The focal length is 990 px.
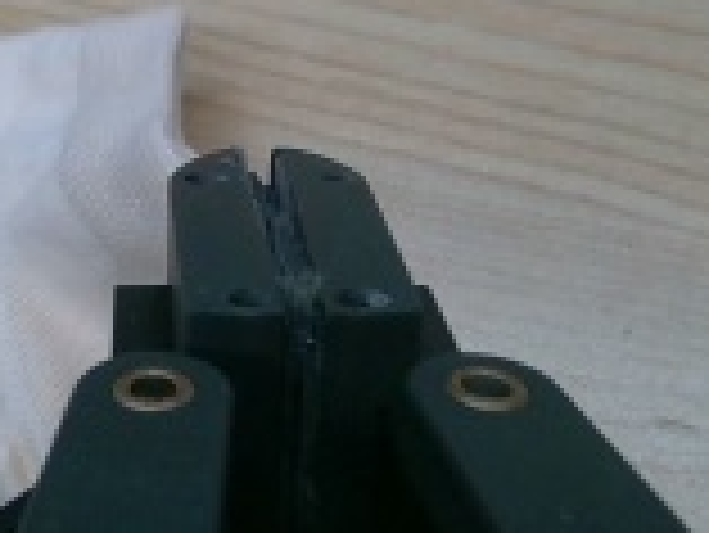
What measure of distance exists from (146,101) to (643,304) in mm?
69

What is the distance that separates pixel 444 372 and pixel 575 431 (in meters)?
0.010

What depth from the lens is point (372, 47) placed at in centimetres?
15.6

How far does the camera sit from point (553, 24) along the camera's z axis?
0.496ft

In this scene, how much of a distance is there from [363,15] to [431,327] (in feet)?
0.287

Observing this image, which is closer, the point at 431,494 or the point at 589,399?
the point at 431,494

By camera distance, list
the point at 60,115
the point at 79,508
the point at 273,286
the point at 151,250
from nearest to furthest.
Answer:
1. the point at 79,508
2. the point at 273,286
3. the point at 151,250
4. the point at 60,115

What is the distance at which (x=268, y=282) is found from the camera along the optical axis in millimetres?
81

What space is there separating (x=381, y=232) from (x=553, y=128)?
0.063m

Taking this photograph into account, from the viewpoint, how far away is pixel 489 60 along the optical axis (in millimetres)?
151

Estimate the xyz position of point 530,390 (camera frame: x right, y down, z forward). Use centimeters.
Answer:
(1.2, 0.9, 7.5)

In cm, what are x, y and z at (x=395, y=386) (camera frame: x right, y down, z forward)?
(0.3, 0.9, 7.8)

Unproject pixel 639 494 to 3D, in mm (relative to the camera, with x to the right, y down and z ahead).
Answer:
(17, 14, 65)

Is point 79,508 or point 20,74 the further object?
point 20,74

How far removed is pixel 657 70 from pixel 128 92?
74 mm

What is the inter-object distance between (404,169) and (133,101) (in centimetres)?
4.1

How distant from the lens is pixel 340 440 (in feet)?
0.258

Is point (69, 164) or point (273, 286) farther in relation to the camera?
point (69, 164)

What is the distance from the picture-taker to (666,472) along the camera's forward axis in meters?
0.122

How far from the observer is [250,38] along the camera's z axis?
6.40 inches

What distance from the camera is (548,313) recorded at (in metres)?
0.133

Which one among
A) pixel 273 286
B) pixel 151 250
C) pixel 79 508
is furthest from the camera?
pixel 151 250

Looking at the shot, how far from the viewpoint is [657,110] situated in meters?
0.142
